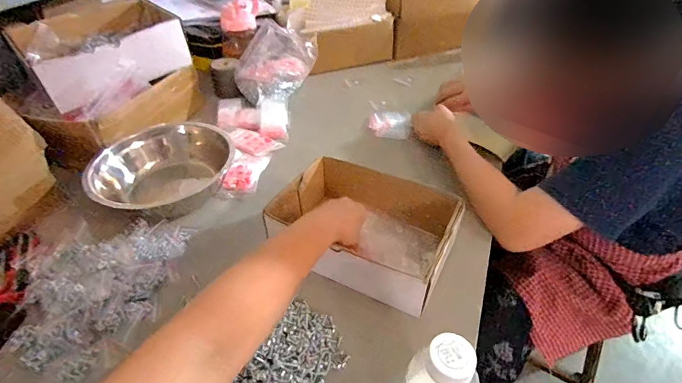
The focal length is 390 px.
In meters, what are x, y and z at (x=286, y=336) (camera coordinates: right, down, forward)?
(-0.066, 0.177, 0.471)

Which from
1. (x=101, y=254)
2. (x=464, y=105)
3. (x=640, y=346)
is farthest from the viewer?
(x=640, y=346)

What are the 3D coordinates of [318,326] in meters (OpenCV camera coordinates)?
(-0.030, 0.176, 0.503)

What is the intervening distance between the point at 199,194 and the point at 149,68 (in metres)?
0.30

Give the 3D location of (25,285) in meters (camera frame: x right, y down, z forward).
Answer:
(-0.461, 0.137, 0.563)

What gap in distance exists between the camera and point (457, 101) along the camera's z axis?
84.4 cm

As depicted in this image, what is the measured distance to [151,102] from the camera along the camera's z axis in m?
0.82

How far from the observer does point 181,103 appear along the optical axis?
92.5 cm

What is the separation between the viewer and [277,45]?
3.220 feet

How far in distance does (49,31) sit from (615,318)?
51.61 inches

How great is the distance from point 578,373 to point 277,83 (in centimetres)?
117.2

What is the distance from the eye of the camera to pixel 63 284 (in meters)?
0.53

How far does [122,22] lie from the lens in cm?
89.0

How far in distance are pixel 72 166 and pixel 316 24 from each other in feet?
2.26

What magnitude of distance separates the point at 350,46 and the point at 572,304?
837 mm

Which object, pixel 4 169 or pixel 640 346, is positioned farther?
pixel 640 346

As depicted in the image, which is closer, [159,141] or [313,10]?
[159,141]

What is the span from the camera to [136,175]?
73.8cm

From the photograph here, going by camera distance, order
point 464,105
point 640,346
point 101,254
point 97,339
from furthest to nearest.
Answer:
point 640,346, point 464,105, point 101,254, point 97,339

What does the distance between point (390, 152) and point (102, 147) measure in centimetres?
58.8

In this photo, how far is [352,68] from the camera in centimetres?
113.0

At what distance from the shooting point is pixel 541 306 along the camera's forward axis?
775mm

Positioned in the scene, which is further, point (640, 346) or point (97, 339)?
point (640, 346)
